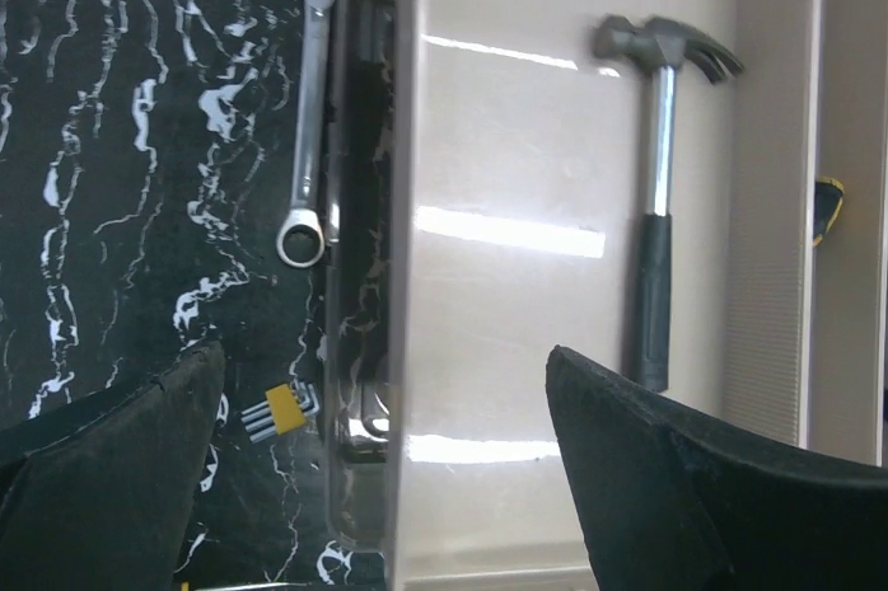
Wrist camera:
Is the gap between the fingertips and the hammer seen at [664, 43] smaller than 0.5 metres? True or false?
true
